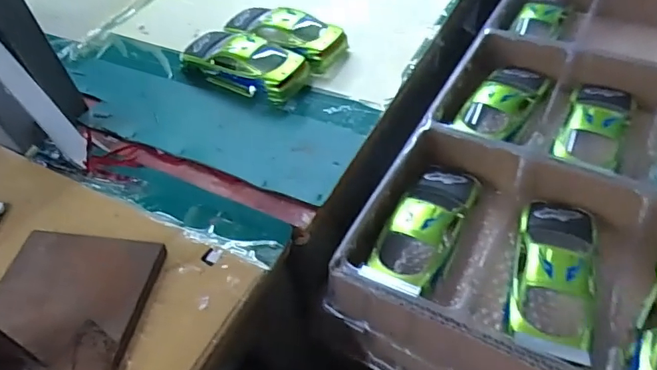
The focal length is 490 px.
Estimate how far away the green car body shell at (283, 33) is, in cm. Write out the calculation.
Opposite edges: (242, 10), (339, 56)
Real size ≈ 10.4 cm
Size in the image = √((339 - 242)² + (56 - 10)²) = 107 px
Distance from the camera = focal length × real size / size in the image = 490 × 10.4 / 107 = 47.6 cm
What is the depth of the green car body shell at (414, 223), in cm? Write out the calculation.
Opposite edges: (451, 170), (391, 287)
Real size ≈ 9.5 cm
Size in the image = √((451 - 391)² + (287 - 170)²) = 131 px
Distance from the camera = focal length × real size / size in the image = 490 × 9.5 / 131 = 35.5 cm
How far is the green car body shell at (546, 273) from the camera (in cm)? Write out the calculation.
Opposite edges: (559, 203), (550, 354)
Real size ≈ 9.9 cm
Size in the image = √((559 - 550)² + (354 - 203)²) = 151 px
Distance from the camera = focal length × real size / size in the image = 490 × 9.9 / 151 = 32.1 cm
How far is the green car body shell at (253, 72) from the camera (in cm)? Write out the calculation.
Opposite edges: (191, 42), (303, 86)
Real size ≈ 11.1 cm
Size in the image = √((303 - 191)² + (86 - 42)²) = 120 px
Distance from the camera = focal length × real size / size in the image = 490 × 11.1 / 120 = 45.3 cm
